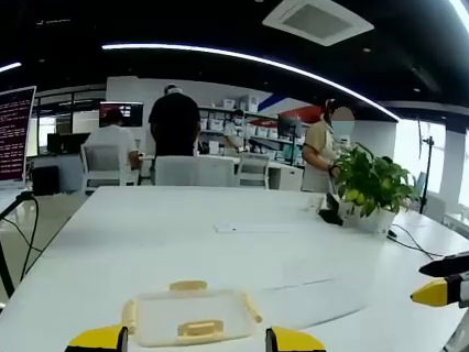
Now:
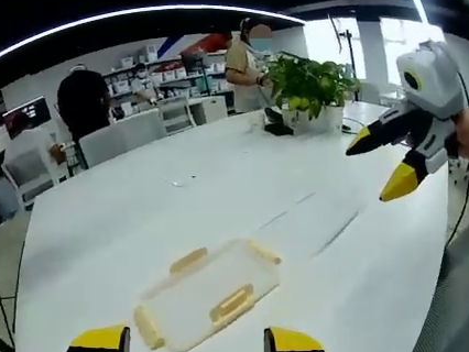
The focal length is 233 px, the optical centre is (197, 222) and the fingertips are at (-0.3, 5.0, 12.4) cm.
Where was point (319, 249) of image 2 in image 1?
[307, 325]
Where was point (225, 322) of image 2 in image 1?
[189, 341]
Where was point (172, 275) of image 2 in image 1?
[169, 291]
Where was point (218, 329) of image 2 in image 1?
[182, 344]
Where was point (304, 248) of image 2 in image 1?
[291, 319]
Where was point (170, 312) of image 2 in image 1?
[152, 316]
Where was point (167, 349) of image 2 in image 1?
[134, 338]
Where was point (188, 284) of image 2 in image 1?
[177, 303]
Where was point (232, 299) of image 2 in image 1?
[200, 325]
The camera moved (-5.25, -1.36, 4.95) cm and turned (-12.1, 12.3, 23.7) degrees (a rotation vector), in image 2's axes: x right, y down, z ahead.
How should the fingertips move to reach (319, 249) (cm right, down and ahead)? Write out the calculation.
Match in image 1: (307, 325)
Lens distortion: too large to triangulate
Depth by eye ≈ 30.9 cm
Right of the camera ≈ 18.1 cm
Down from the camera ≈ 4.0 cm
From the fingertips = (right, down, depth) − fingertips = (18.1, 4.0, 30.9) − (-0.3, 5.0, 12.4) = (18.4, -1.0, 18.5) cm
Between the fingers? no
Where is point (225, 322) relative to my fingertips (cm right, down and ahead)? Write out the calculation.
Match in image 1: (189, 341)
Lens distortion: large, but it has little effect on this depth
With the camera's turn undone = (189, 341) rotated by (12.1, -12.3, -23.7) degrees = (178, 290)
Shift in x = 178 − 225 = -47 px
Pixels from centre = 178 − 197 = -19 px
Depth = (focal length × move right − pixels from centre × move ahead) ÷ shift = (233 × (-5.25) − (-19) × 4.95) ÷ (-47) = (-1223.25 − (-94.05)) ÷ (-47) = -1129.2 ÷ (-47) = 24.0 cm
Right of the camera ≈ 3.1 cm
Down from the camera ≈ 11.1 cm
From the fingertips = (right, down, depth) − fingertips = (3.1, 11.1, 24.0) − (-0.3, 5.0, 12.4) = (3.4, 6.1, 11.6) cm
Between the fingers? no
